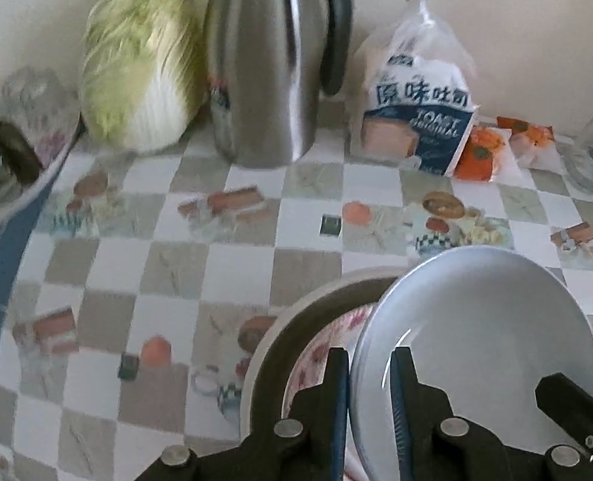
Give me the depth of the cabbage at pixel <139, 63>.
11.9 in
Depth reading at pixel <363, 321>?
10.5 in
Is the checkered-cloth table at pixel <177, 273> out past 6 in from the camera? Reply YES or NO.
YES
I want the one farther from the camera, the jug at pixel <272, 48> or pixel <452, 233>.
pixel <452, 233>
How far off is the bench at pixel <142, 238> from whoever took this picture?
14.5 in
